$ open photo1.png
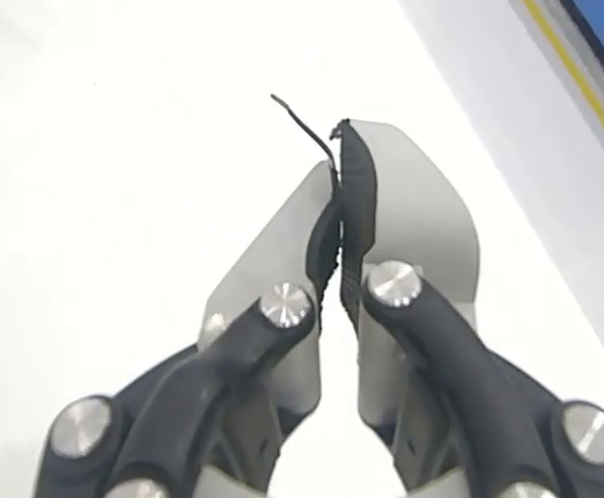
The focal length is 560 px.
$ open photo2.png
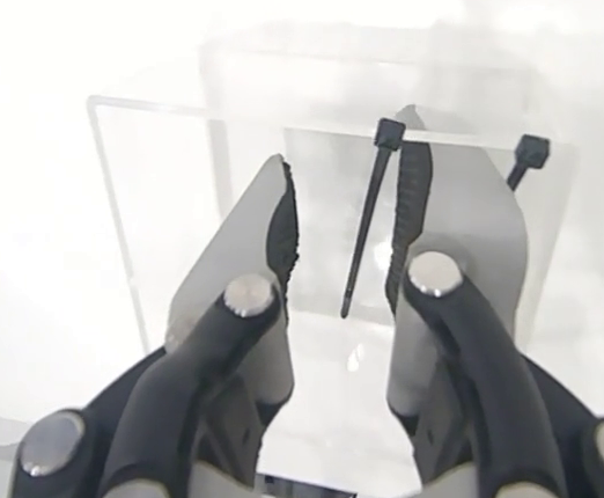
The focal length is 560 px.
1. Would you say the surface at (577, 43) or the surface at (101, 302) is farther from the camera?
surface at (101, 302)
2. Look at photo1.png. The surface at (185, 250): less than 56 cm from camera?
Yes
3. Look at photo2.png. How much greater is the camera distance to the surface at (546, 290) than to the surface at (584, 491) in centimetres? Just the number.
7.7
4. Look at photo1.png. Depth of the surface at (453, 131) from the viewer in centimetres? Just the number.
55.9
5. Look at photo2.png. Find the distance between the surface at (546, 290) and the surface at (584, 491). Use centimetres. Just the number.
8.7
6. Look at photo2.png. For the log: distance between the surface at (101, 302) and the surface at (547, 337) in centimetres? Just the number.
15.8
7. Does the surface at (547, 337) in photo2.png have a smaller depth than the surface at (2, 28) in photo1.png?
Yes
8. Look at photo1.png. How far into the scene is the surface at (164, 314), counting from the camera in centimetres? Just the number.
35.7
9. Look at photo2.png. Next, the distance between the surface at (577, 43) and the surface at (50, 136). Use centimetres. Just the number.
15.3
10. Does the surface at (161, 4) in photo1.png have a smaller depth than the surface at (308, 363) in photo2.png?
No
